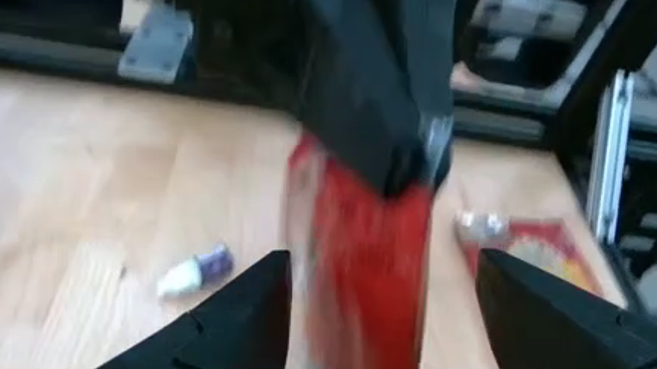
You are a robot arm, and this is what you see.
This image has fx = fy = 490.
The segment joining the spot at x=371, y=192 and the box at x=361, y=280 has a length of 0.7 in.
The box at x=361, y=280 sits 3.4 in from the camera.
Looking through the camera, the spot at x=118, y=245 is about 13.2 in away.
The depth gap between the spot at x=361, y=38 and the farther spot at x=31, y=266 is 8.7 in.
